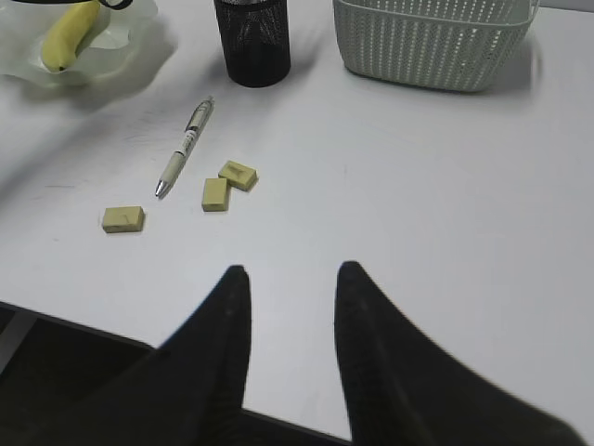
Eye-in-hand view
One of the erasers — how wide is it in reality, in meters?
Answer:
Maybe 0.022m.
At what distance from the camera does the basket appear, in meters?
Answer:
It's about 0.436m away.
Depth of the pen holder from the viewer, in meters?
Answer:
I'd say 0.468m.
